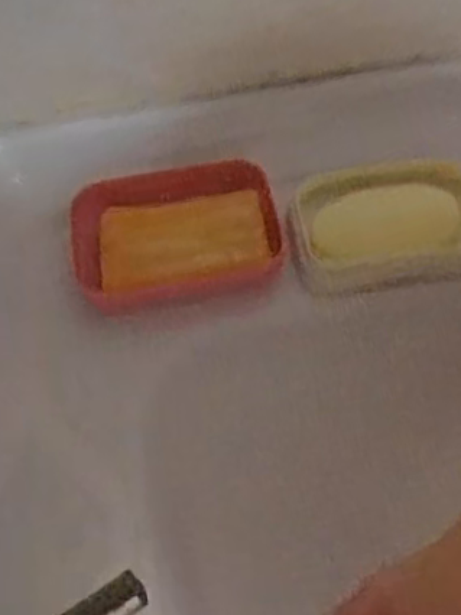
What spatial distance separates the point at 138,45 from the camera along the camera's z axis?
555 millimetres

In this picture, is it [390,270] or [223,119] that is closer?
[390,270]

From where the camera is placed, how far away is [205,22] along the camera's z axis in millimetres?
550

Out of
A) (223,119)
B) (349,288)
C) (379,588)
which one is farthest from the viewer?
(223,119)

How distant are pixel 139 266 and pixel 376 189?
160mm

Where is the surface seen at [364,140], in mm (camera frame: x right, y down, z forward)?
(95, -118, 614)

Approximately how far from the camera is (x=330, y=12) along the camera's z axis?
557 mm

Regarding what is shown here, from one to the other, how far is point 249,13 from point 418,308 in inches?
8.45

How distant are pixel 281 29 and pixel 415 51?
0.095m

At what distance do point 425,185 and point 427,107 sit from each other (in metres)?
0.075

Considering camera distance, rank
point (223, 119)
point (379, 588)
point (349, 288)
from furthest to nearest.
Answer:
point (223, 119) > point (349, 288) > point (379, 588)

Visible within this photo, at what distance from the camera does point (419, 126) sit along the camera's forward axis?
1.991 ft

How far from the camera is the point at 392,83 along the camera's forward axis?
598 millimetres

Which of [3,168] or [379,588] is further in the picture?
[3,168]

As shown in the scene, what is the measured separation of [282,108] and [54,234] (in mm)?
180

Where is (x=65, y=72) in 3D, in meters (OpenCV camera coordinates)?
(-0.108, -0.155, 0.559)

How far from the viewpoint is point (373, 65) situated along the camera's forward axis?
23.26 inches

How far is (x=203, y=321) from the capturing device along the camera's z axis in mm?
532

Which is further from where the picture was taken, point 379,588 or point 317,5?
point 317,5

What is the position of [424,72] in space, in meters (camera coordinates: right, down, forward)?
(0.132, -0.161, 0.595)

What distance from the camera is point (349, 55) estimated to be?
1.916 feet

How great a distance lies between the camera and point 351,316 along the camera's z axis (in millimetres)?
535
